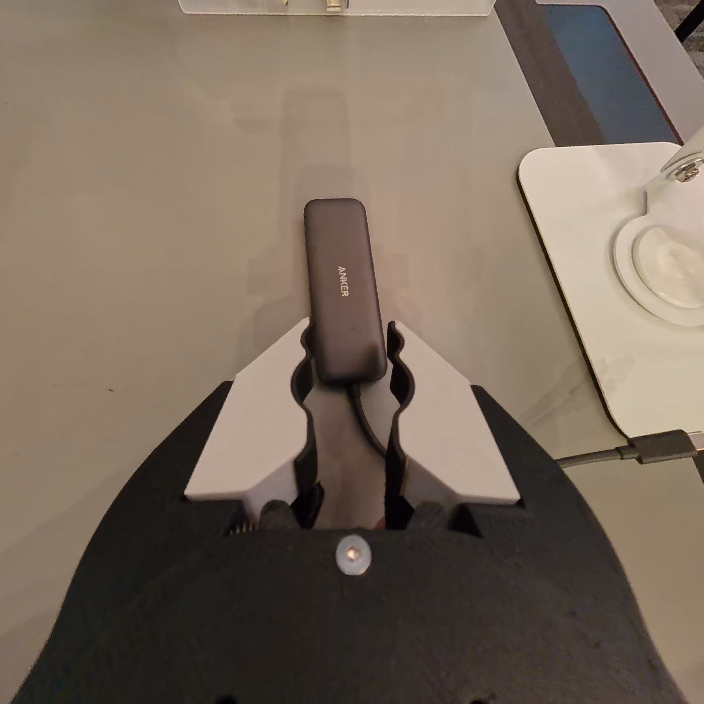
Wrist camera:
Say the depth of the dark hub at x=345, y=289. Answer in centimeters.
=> 17.4
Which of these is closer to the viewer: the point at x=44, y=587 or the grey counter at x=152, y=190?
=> point at x=44, y=587
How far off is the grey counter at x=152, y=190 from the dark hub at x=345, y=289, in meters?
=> 0.144
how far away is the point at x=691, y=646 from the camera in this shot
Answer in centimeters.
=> 15.1
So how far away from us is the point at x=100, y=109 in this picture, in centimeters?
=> 20.4
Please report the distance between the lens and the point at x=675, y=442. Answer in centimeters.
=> 13.8
